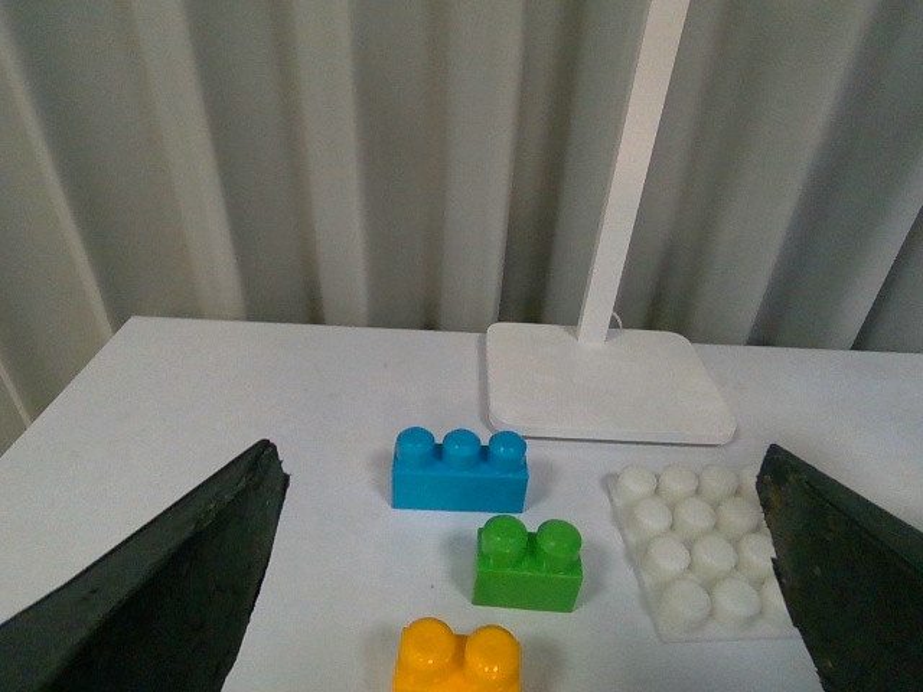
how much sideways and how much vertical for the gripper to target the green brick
right: 30 mm and down: 216 mm
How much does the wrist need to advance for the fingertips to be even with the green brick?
154 mm
